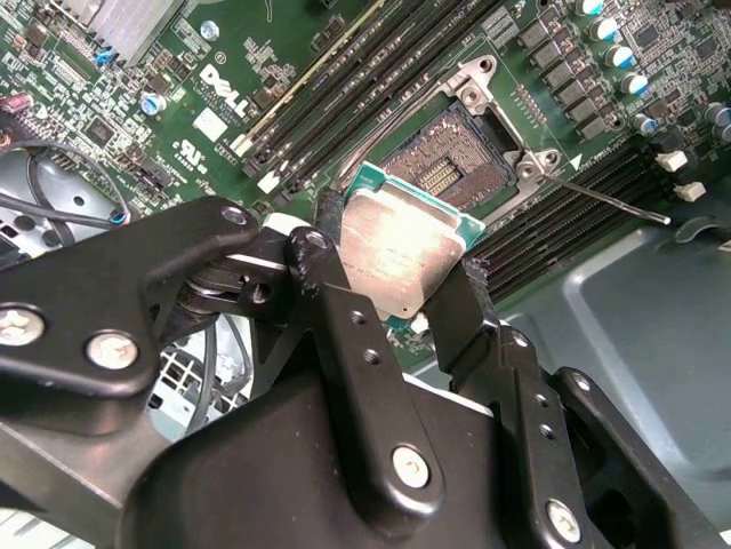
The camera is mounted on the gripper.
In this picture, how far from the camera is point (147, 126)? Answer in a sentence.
Point (147, 126) is at a depth of 8.8 in.
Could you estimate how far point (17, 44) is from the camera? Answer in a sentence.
Relative to the camera, point (17, 44) sits at a depth of 8.1 in.
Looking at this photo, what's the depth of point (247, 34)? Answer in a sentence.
The picture puts point (247, 34) at a depth of 7.9 in.
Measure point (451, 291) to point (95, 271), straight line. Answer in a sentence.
The actual distance between point (451, 291) and point (95, 271) is close to 4.0 in.
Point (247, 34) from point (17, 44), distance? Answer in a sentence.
Going straight from point (247, 34) to point (17, 44) covers 4.2 in.
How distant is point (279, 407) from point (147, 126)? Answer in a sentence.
A string stretched from point (147, 126) to point (279, 407) would measure 8.0 in.
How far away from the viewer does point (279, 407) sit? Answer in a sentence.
The distance between the camera and point (279, 407) comes out to 2.7 in.
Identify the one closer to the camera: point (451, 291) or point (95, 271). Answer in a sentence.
Depth-wise, of point (451, 291) and point (95, 271), the nearer is point (95, 271).
